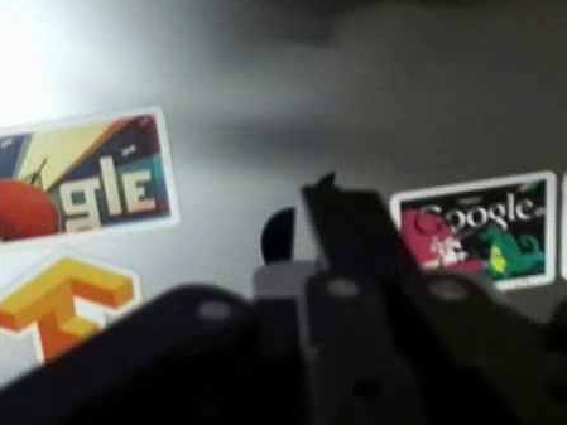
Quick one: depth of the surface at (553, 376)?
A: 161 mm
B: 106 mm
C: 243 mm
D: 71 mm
B: 106 mm

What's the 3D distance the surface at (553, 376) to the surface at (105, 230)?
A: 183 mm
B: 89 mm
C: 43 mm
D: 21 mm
A: 183 mm

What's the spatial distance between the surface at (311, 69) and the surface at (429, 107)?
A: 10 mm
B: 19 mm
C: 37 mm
C: 37 mm

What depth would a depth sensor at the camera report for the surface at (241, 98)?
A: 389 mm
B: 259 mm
B: 259 mm

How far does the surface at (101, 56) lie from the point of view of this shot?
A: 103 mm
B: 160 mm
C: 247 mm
C: 247 mm

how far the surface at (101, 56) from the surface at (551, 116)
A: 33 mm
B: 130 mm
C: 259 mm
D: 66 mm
B: 130 mm

